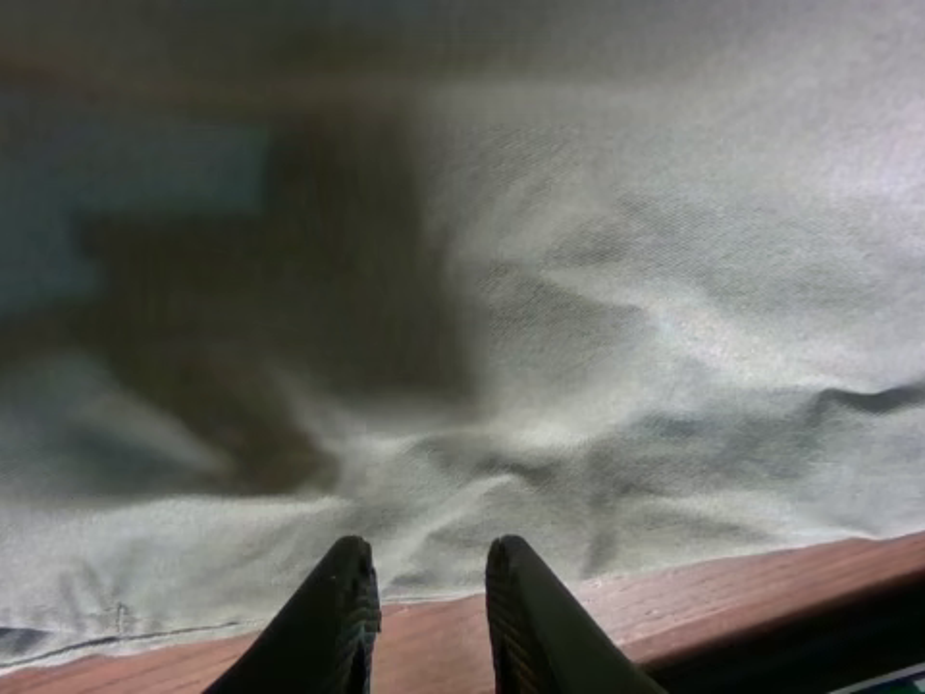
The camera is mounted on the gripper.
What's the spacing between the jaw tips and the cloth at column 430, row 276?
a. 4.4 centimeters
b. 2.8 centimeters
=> a
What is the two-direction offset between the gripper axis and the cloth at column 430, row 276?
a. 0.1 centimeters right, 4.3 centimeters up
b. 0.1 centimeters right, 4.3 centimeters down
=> a
